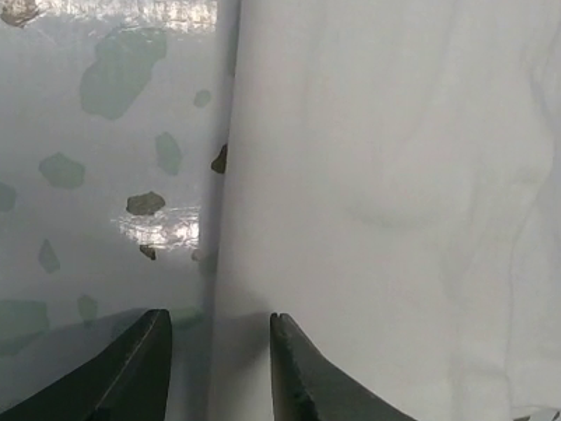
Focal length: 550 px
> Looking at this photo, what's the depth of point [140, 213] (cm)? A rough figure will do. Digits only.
14
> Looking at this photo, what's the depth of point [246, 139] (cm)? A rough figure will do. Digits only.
15
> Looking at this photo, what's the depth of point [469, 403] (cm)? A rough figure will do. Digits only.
20
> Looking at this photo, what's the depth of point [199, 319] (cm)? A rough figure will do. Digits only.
16
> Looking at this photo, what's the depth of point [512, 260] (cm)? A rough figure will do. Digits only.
22
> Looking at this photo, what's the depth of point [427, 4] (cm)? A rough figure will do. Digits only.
18
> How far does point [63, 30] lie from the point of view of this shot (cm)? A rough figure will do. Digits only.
12
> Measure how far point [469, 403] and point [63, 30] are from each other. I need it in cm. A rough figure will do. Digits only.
18
